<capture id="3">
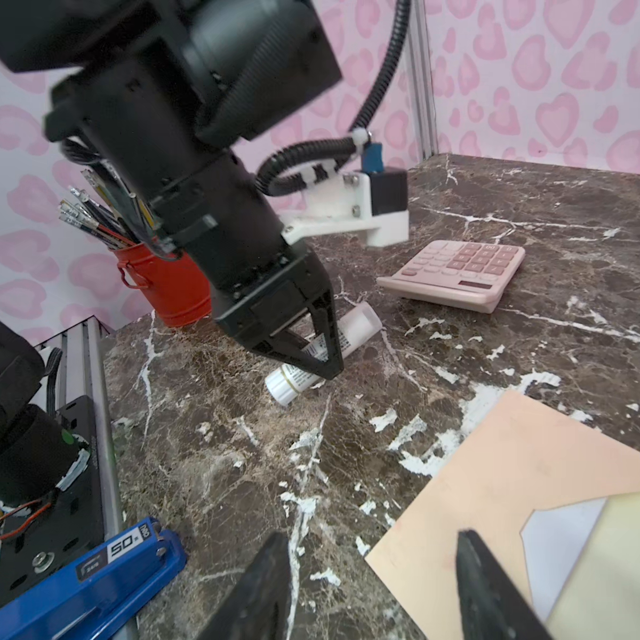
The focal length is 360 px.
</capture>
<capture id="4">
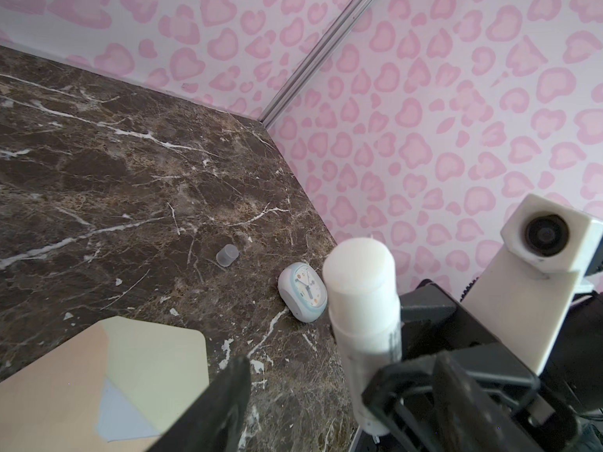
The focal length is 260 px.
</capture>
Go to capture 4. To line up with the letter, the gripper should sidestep left.
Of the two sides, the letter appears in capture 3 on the right.
